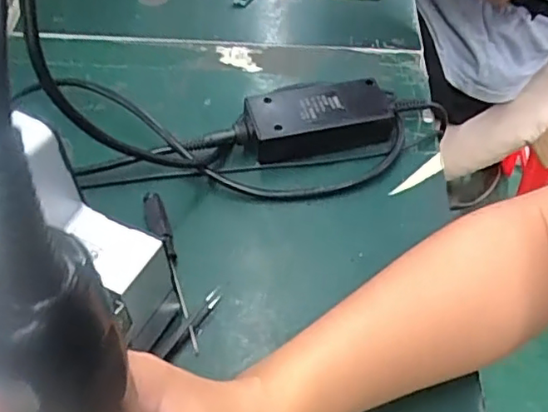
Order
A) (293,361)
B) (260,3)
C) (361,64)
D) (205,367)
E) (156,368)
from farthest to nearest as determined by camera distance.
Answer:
(260,3)
(361,64)
(205,367)
(293,361)
(156,368)

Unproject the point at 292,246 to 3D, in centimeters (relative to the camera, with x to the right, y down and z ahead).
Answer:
(1.4, 3.0, 44.3)

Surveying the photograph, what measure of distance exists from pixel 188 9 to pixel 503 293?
43.6 centimetres

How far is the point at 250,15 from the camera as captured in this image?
2.023ft

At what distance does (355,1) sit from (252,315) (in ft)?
1.235

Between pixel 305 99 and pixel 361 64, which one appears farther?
pixel 361 64

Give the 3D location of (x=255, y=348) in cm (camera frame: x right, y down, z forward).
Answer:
(-1.1, 9.2, 39.3)

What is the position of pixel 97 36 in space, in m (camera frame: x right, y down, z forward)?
(-0.169, -0.164, 0.599)

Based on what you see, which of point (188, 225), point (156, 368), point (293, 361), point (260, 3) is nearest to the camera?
point (156, 368)

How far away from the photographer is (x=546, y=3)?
790 mm

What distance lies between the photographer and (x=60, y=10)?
61.3 centimetres

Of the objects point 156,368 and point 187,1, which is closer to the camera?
point 156,368

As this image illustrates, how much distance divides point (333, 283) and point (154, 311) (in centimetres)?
12.2

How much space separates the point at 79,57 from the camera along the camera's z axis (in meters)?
0.579

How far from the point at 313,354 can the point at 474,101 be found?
66.1 cm

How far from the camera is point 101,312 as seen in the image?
0.570 feet

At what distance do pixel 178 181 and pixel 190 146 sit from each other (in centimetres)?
3.2

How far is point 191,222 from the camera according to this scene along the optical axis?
17.90 inches

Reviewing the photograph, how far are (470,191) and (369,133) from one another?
38.37 inches

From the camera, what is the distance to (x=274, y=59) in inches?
22.79

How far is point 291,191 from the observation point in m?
0.471

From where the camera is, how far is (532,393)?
0.559 metres
